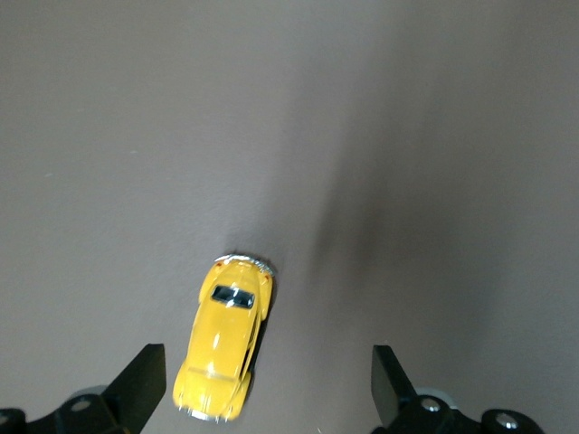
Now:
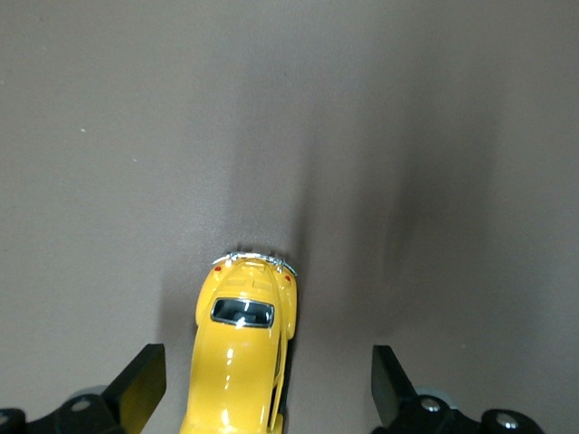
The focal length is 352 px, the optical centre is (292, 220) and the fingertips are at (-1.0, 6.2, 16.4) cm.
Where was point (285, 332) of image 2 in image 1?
[260, 314]
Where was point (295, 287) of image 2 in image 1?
[271, 284]
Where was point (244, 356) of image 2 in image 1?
[229, 326]
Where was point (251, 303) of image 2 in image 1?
[239, 291]
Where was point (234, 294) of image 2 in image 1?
[228, 283]
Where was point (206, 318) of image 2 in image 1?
[207, 298]
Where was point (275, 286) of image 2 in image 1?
[257, 281]
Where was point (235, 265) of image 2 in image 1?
[231, 263]
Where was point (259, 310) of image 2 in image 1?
[244, 297]
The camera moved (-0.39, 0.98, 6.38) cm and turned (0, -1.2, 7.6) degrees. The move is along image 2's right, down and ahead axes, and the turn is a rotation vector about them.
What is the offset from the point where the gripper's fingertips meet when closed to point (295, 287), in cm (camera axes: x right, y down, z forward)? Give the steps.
Same point in image 1: (271, 284)
Lens distortion: small
With the camera's turn undone = (271, 284) rotated by (0, 1.2, -7.6) degrees = (287, 286)
Shift in x = 287 - 295 = -8 px, too small to triangulate
Depth by eye ≈ 16.5 cm
Right of the camera = (x - centre x) · depth / focal length = (295 - 292) · 16.5 / 352 = 0.1 cm
Down from the camera = (y - centre y) · depth / focal length = (287 - 220) · 16.5 / 352 = 3.1 cm
Offset = (right, down, depth) - fingertips = (0.1, 3.1, 16.5) - (-1.0, 6.2, 16.4) = (1.1, -3.1, 0.1) cm
Would closing now pinch that exact spot? no
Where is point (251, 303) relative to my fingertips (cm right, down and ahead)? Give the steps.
Same point in image 1: (239, 291)
Lens distortion: small
With the camera's turn undone = (239, 291) rotated by (0, 1.2, -7.6) degrees = (256, 297)
Shift in y = 297 - 303 = -6 px, too small to triangulate
Depth by eye ≈ 14.6 cm
Right of the camera = (x - centre x) · depth / focal length = (251 - 292) · 14.6 / 352 = -1.7 cm
Down from the camera = (y - centre y) · depth / focal length = (303 - 220) · 14.6 / 352 = 3.4 cm
Offset = (right, down, depth) - fingertips = (-1.7, 3.4, 14.6) - (-1.0, 6.2, 16.4) = (-0.7, -2.8, -1.8) cm
Would closing now pinch that exact spot? no
